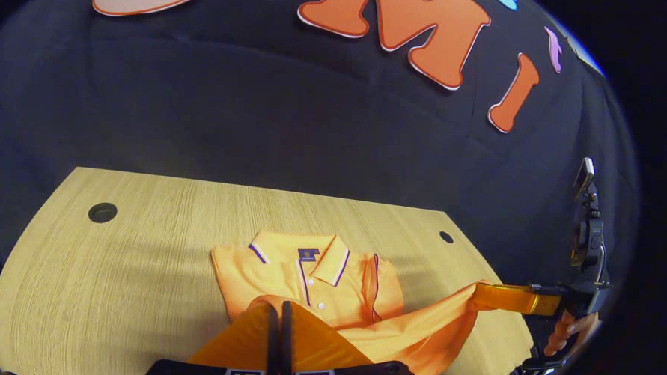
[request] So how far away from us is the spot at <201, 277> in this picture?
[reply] 26.9 centimetres
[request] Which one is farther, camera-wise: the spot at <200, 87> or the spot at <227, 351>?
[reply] The spot at <200, 87>
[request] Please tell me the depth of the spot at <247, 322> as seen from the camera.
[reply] 9.9 centimetres
